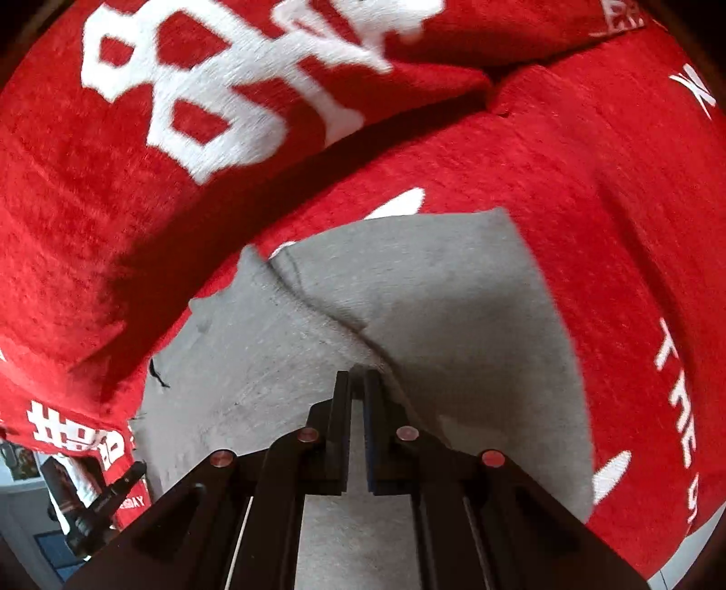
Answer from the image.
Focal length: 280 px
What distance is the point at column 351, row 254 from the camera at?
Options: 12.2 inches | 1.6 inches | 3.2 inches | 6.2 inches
6.2 inches
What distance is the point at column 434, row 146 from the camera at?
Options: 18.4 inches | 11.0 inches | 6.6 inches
6.6 inches
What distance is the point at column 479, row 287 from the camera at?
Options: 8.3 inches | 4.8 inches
4.8 inches
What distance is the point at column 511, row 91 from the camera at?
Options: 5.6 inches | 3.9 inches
5.6 inches
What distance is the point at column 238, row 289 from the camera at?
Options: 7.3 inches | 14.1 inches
7.3 inches
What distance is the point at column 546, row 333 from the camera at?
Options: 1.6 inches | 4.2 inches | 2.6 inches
4.2 inches
